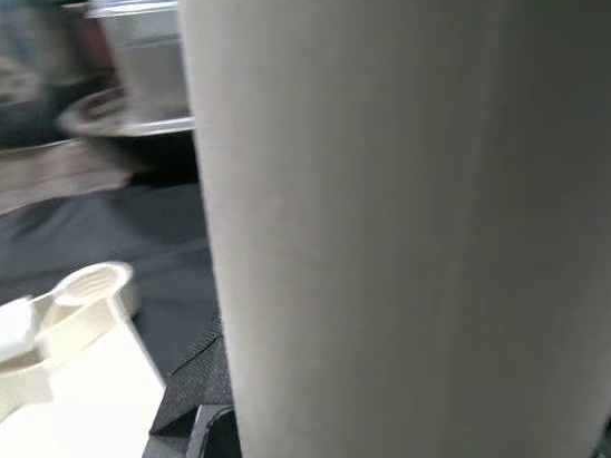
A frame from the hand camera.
Query: How far do you reckon the point at x=76, y=323 is from the point at x=451, y=155?
A) 277 mm B) 586 mm C) 1241 mm
Result: A
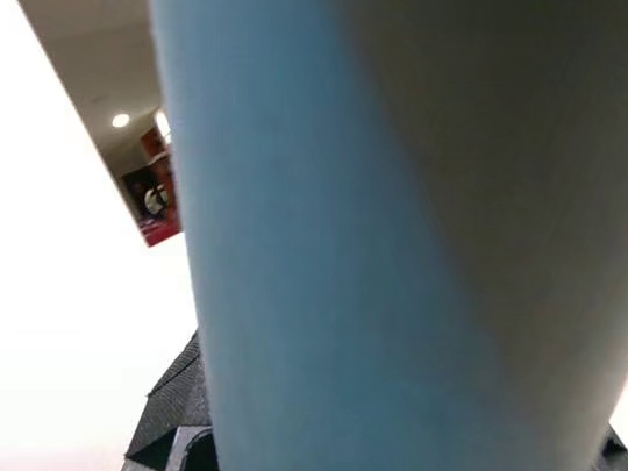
Query: How far do you reckon the point at x=318, y=442 is from the point at x=536, y=147?
A) 64 mm B) 132 mm C) 45 mm D) 92 mm
Result: C
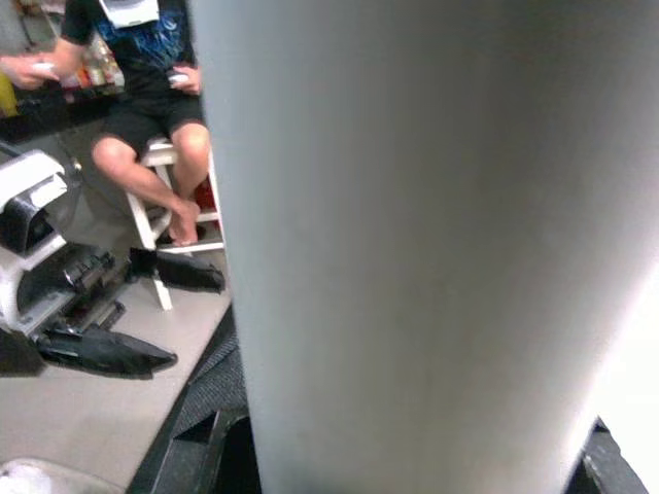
Query: How far do you reckon the point at x=18, y=196 is from the point at x=240, y=421?
A) 67 mm B) 234 mm C) 436 mm D) 126 mm
Result: B
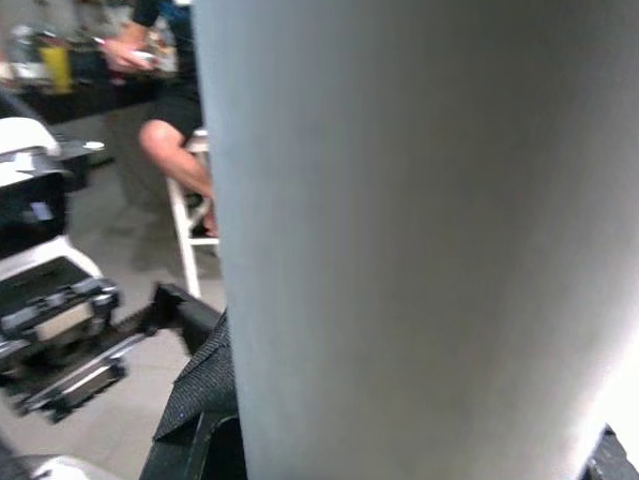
Query: How far do you reckon the point at x=574, y=273 is from the point at x=530, y=115?
Result: 18 mm
